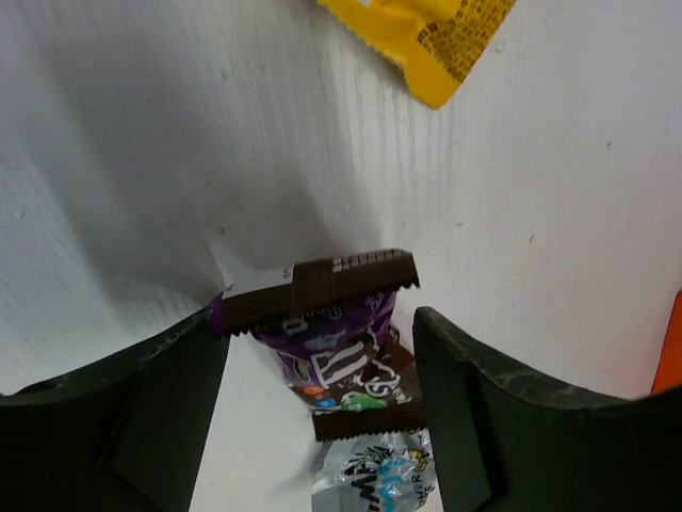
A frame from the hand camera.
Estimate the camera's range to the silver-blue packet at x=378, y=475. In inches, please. 9.2 in
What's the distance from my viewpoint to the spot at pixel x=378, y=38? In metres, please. 0.099 m
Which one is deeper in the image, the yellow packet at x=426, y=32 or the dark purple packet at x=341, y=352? The dark purple packet
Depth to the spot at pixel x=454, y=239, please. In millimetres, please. 170 mm
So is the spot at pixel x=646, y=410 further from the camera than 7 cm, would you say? Nope
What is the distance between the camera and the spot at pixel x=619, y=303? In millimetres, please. 250 mm
